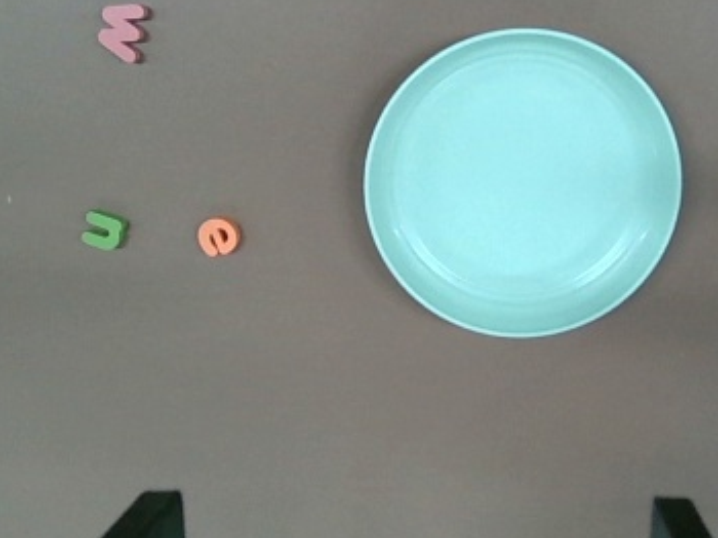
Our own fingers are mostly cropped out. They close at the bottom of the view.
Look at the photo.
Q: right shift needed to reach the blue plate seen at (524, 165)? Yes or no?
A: yes
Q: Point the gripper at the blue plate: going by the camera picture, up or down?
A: up
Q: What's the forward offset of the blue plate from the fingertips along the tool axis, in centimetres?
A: 35.9
